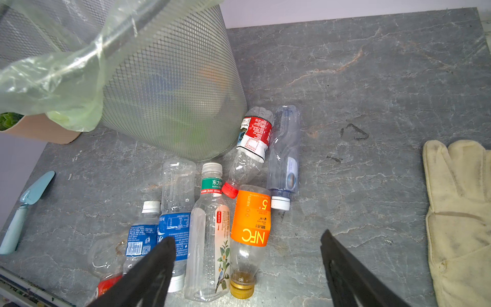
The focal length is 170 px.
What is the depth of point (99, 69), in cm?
12.4
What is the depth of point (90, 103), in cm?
15.5
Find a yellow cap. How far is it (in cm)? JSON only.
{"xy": [243, 291], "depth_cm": 26.3}
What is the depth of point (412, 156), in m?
0.302
